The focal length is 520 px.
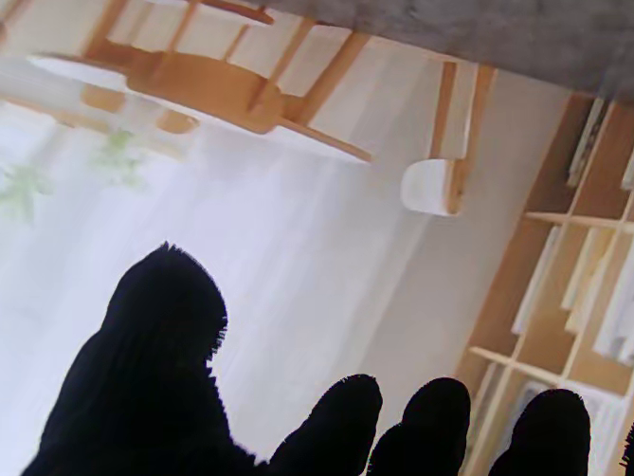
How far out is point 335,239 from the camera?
0.416m

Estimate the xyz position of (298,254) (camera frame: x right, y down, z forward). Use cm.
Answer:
(-1.3, 1.4, 42.0)

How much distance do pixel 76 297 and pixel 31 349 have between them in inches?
2.25

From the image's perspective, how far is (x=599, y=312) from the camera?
0.342 meters

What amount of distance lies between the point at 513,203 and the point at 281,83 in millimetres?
232

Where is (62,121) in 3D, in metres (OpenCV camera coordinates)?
(-0.251, -0.114, 0.547)

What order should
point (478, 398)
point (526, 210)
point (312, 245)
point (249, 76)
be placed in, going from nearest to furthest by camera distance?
point (478, 398), point (526, 210), point (312, 245), point (249, 76)

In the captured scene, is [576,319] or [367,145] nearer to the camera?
[576,319]

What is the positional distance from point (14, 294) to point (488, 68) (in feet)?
1.503

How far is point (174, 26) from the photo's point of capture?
54.5 centimetres

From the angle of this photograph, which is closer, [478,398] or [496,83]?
[478,398]

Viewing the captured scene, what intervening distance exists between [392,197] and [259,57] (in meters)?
0.196

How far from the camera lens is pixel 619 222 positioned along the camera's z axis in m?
0.360

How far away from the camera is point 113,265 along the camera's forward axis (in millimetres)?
461

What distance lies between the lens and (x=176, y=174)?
475mm

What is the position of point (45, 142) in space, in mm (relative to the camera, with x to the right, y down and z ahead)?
(-267, -93, 544)

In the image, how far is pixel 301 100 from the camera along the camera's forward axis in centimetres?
47.0

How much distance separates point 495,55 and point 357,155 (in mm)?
134

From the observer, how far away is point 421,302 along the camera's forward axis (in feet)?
1.245

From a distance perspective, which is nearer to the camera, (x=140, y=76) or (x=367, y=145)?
(x=367, y=145)

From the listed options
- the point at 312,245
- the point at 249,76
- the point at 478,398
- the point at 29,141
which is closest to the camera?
the point at 478,398

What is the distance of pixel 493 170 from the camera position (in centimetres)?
40.4

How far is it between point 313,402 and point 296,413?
15 millimetres
